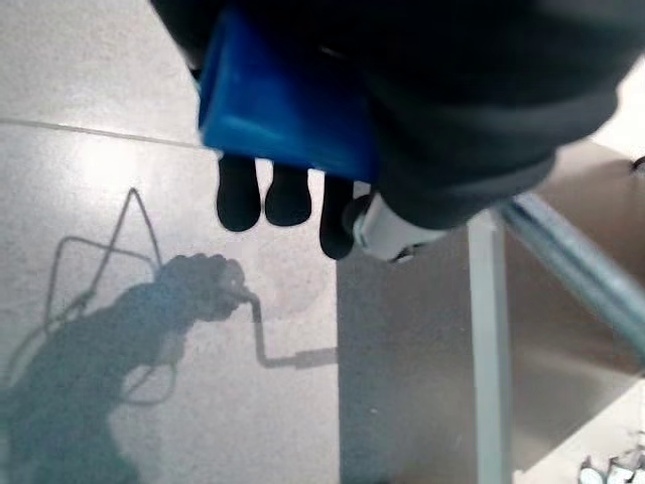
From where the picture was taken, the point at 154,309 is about 364 mm away.
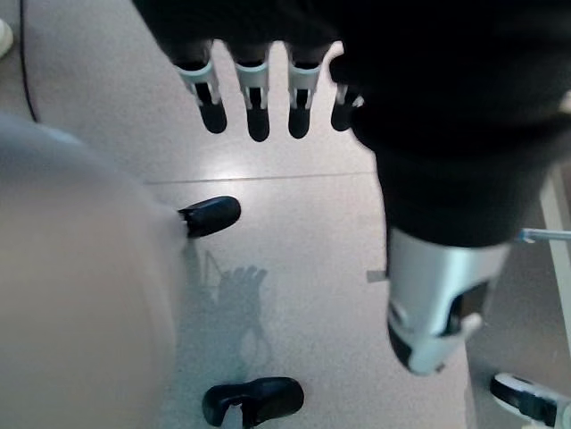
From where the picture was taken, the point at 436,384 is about 616 mm away.
